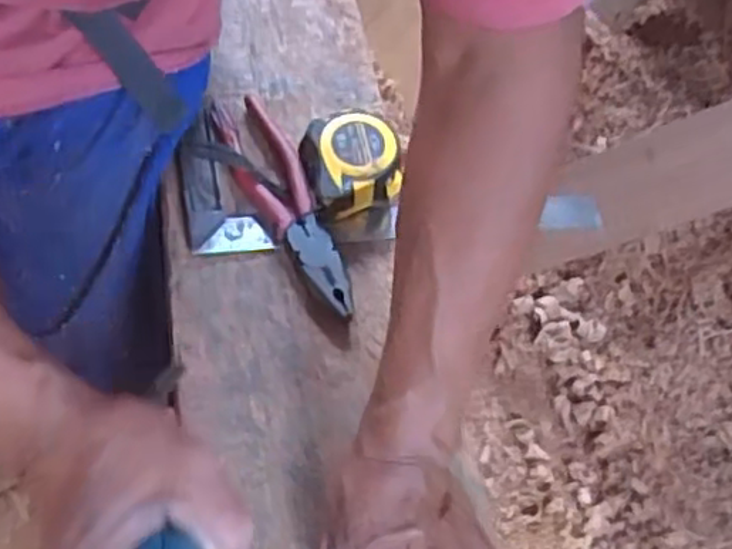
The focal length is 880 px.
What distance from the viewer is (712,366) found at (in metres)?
0.93

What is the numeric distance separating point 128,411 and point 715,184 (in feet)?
2.02

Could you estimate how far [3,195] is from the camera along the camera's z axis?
0.65 metres

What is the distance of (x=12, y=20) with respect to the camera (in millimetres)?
529

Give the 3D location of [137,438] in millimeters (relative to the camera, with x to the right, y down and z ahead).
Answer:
(-94, 68, 358)

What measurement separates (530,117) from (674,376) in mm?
624

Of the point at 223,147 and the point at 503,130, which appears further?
the point at 223,147

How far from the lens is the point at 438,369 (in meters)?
0.46

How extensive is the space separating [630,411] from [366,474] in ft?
1.83

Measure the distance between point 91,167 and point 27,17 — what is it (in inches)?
4.67

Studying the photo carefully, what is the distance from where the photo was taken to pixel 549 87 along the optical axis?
402 mm

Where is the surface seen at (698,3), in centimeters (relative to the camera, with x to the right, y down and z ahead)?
(37.1, -30.2, 101.2)

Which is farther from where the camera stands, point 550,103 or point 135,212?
point 135,212

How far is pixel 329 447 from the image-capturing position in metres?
0.54

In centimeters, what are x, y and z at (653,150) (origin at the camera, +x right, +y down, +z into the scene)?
(26.3, -11.4, 82.5)

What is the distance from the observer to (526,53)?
39.5cm

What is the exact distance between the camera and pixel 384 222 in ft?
2.07

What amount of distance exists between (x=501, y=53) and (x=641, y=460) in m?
0.65

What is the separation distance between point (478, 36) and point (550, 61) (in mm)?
34

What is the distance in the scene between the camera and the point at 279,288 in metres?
0.58
